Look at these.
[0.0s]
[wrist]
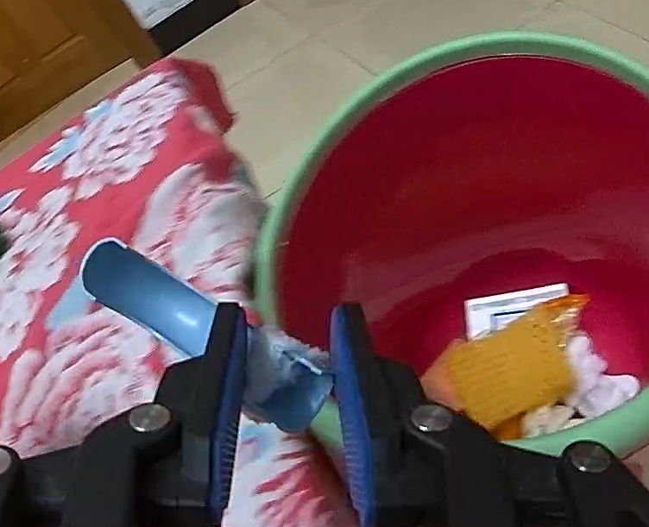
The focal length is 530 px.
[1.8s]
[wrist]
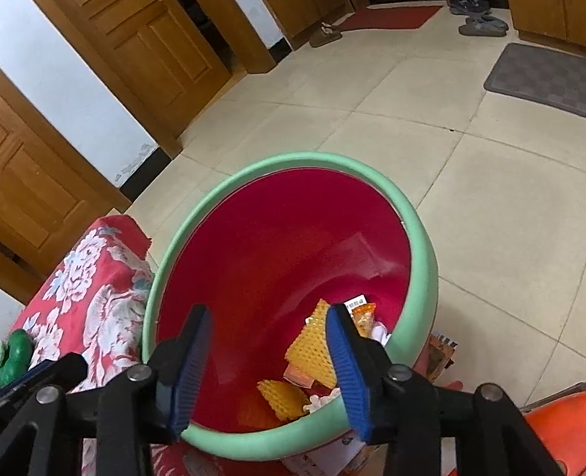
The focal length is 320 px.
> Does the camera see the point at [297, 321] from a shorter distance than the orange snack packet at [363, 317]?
no
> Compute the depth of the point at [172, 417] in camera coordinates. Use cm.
6.4 cm
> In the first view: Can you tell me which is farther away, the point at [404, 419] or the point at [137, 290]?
the point at [137, 290]
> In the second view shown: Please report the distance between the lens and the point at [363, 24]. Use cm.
185.1 cm
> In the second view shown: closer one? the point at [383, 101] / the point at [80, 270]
the point at [80, 270]
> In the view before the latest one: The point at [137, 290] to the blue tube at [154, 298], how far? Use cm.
0.6 cm
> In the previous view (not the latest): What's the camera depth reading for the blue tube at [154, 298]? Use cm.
13.5 cm
